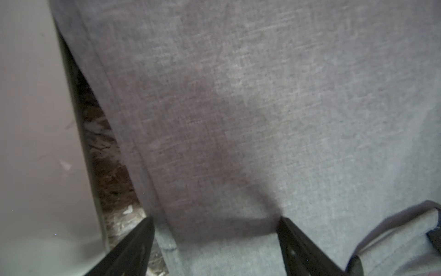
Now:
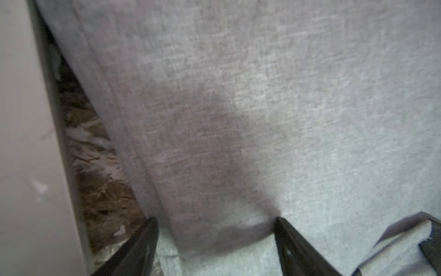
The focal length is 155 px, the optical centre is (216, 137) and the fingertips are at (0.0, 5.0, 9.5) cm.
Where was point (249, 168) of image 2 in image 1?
[234, 149]
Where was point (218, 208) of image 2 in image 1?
[210, 190]
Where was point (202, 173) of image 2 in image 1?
[193, 157]
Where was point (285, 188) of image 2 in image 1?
[276, 174]
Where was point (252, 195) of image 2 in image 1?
[241, 178]
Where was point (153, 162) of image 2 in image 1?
[148, 149]
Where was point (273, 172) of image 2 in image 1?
[260, 155]
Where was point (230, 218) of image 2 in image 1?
[223, 203]
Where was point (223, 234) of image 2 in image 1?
[218, 220]
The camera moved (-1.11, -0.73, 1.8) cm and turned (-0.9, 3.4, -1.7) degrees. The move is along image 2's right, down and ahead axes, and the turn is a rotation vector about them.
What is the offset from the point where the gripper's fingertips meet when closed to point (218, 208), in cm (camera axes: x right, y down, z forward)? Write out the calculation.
Same point in image 1: (210, 190)
Lens distortion: small
Corrected for the turn = (210, 190) rotated by (0.9, -3.4, 1.7) degrees = (199, 187)
Parallax in y = 187 − 208 = -21 px
Pixels from centre = 187 − 137 = 50 px
Depth = (focal length × move down − pixels from centre × move ahead) ÷ parallax = (155 × (-0.73) − 50 × 1.8) ÷ (-21) = (-113.15 − 90) ÷ (-21) = -203.15 ÷ (-21) = 9.7 cm
Right of the camera ≈ 0.1 cm
Down from the camera ≈ 4.2 cm
From the fingertips = (right, down, depth) − fingertips = (0.1, 4.2, 9.7) − (0.0, 5.0, 9.5) = (0.1, -0.8, 0.2) cm
If I closed now, would that point be between the fingertips? maybe
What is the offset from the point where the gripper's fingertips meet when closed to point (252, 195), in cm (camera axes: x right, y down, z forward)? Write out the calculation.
Same point in image 1: (241, 178)
Lens distortion: small
Corrected for the turn = (241, 178) rotated by (0.9, -3.4, 1.7) degrees = (230, 176)
Parallax in x = 230 − 252 = -22 px
Pixels from centre = 230 − 216 = 14 px
Depth = (focal length × move right − pixels from centre × move ahead) ÷ parallax = (155 × (-1.11) − 14 × 1.8) ÷ (-22) = (-172.05 − 25.2) ÷ (-22) = -197.25 ÷ (-22) = 9.0 cm
Right of the camera ≈ 2.1 cm
Down from the camera ≈ 3.2 cm
From the fingertips = (right, down, depth) − fingertips = (2.1, 3.2, 9.0) − (0.0, 5.0, 9.5) = (2.1, -1.8, -0.5) cm
If I closed now, would that point be between the fingertips? no
